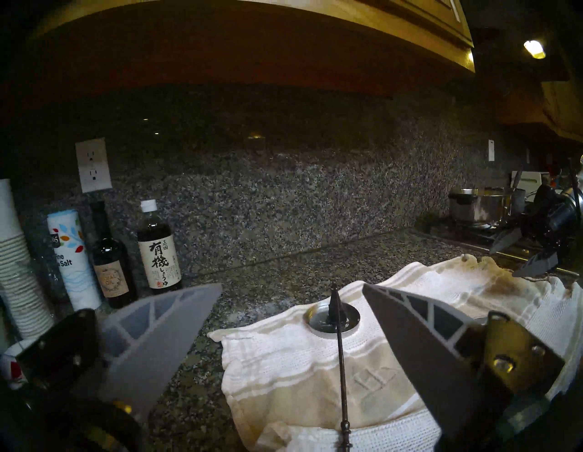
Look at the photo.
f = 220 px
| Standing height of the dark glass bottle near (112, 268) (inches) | 8 |
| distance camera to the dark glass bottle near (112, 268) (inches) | 15 |
